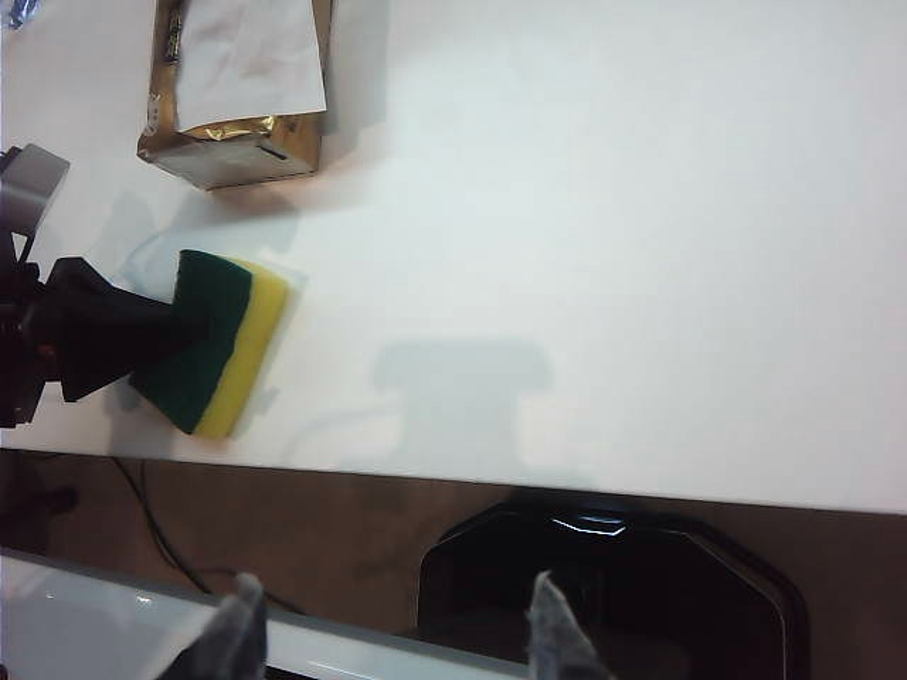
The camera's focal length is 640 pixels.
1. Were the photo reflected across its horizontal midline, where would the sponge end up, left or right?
Left
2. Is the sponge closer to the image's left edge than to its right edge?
Yes
